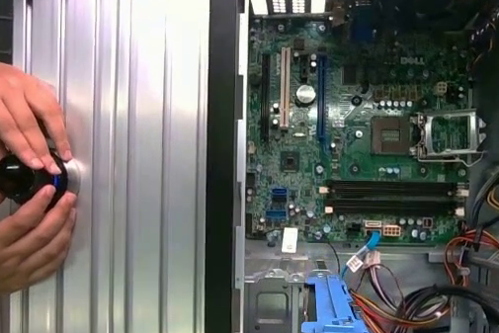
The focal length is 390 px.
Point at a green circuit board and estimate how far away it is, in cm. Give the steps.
Position in the image: (369, 88)
Endpoints: (354, 241), (361, 43)
Size in pixels = √((361 − 354)² + (241 − 43)²) = 198 px
Actual size ≈ 21.9 cm
Distance from the camera = focal length × actual size ÷ size in pixels = 390 × 21.9 ÷ 198 = 43.1 cm
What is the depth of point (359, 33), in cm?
42.3
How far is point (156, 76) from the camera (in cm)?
44.5
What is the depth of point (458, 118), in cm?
43.0
